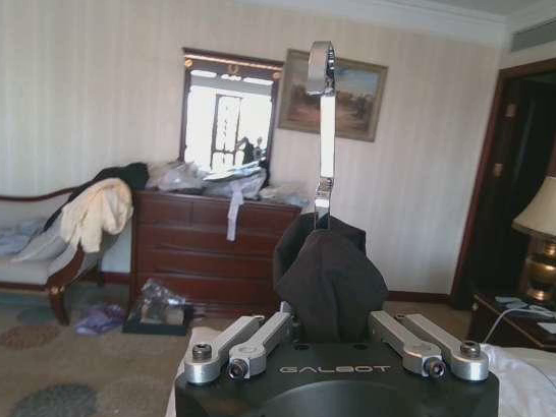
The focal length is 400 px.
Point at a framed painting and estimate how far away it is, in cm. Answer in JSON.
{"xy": [348, 95], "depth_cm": 324.5}
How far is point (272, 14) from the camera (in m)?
3.049
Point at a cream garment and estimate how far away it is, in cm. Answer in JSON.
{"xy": [97, 215], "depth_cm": 243.4}
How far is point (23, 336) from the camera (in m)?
2.407
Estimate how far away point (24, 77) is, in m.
2.918
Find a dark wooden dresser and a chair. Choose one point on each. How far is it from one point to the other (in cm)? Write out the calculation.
Dark wooden dresser: at (213, 252), depth: about 288.1 cm
Chair: at (14, 271), depth: about 246.8 cm
Difference across the image: about 115.3 cm
Depth difference = 288.1 - 246.8 = 41.3 cm
Distance = sqrt(difference across the image^2 + depth difference^2) = sqrt(115.3^2 + 41.3^2) = 122.5 cm
